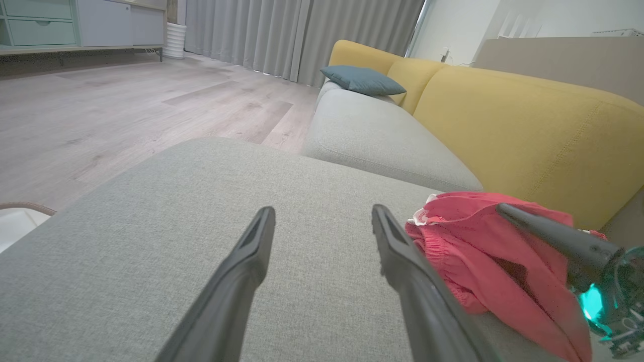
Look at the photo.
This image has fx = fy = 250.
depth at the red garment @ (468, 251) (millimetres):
235
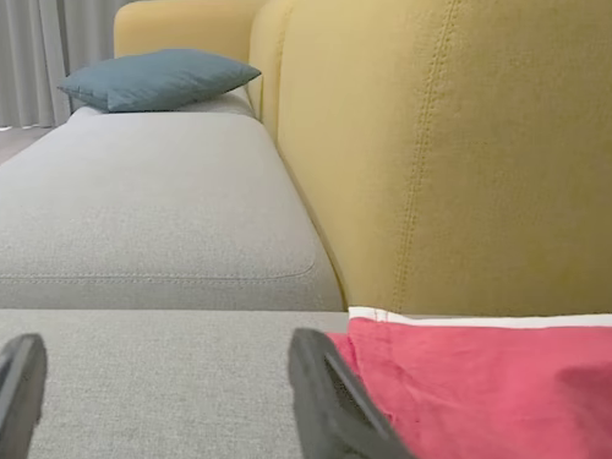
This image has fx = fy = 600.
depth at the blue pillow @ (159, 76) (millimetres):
1719
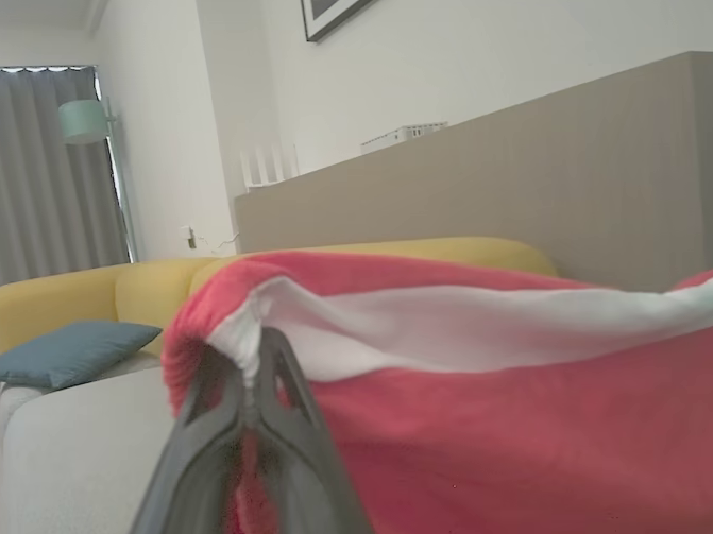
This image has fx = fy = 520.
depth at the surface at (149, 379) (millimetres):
1431
